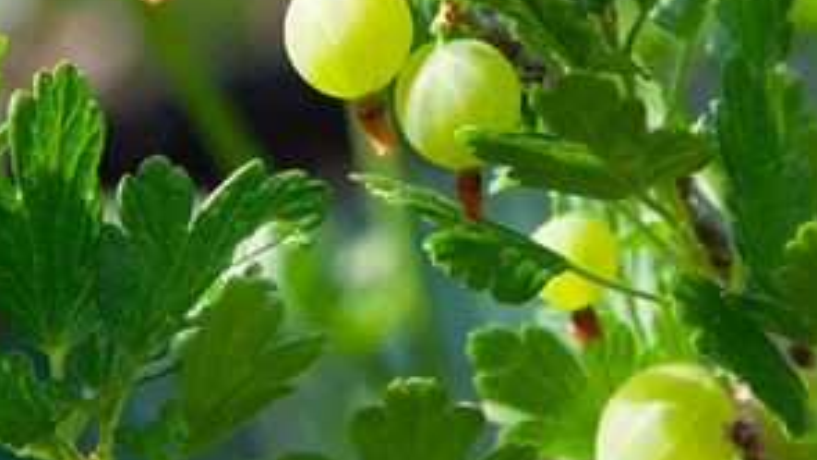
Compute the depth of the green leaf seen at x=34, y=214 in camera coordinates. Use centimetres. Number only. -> 30.9
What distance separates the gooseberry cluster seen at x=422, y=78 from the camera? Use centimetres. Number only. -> 30.0
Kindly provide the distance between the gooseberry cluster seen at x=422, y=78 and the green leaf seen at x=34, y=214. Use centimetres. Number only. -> 4.7
